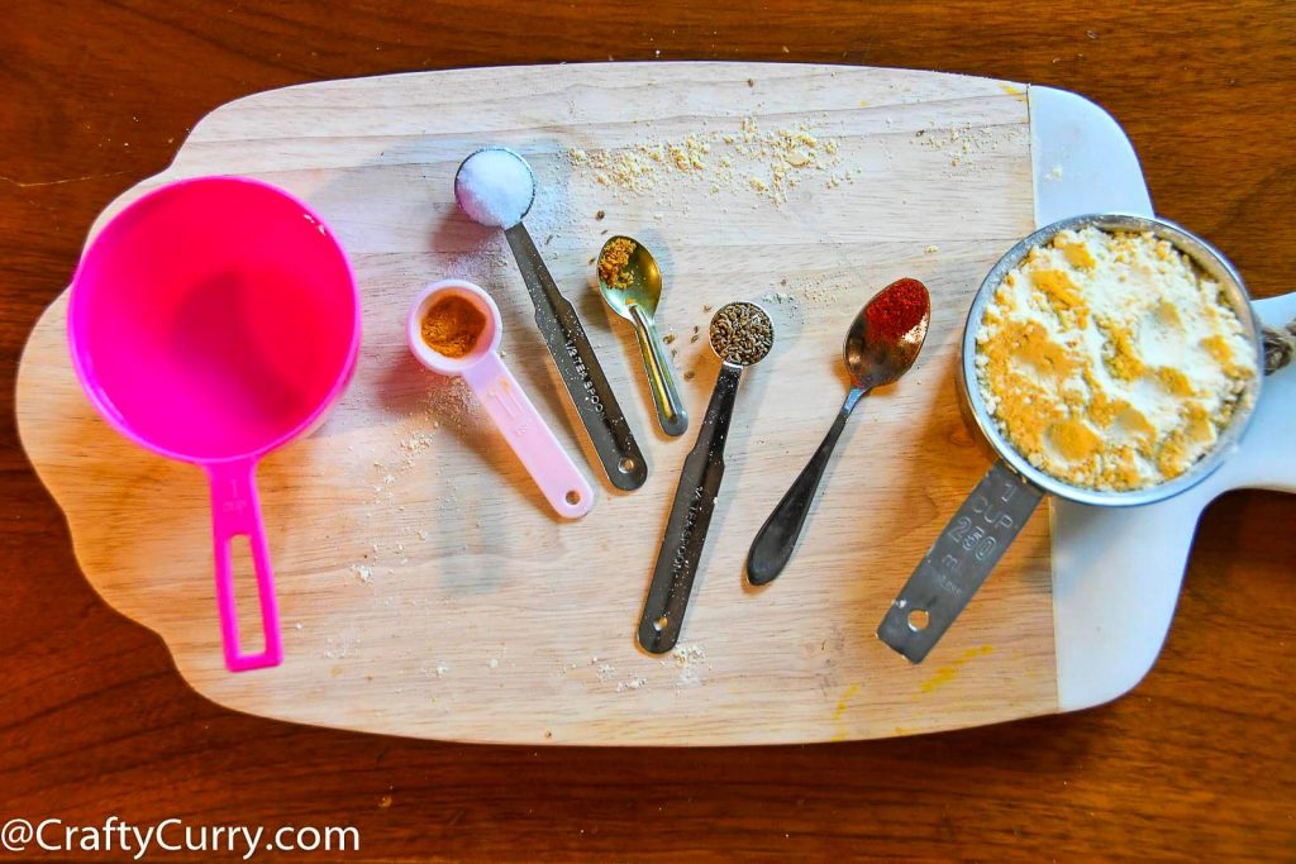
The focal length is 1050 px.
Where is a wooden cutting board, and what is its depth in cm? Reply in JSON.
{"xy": [462, 506], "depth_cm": 36.0}
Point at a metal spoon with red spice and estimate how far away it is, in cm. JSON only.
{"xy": [868, 370], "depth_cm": 35.4}
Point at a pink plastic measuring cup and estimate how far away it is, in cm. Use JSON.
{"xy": [215, 348], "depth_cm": 35.4}
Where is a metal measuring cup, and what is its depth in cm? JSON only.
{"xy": [1029, 482], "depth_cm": 33.1}
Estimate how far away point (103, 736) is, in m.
0.383
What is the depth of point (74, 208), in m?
0.382
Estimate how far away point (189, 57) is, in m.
0.385
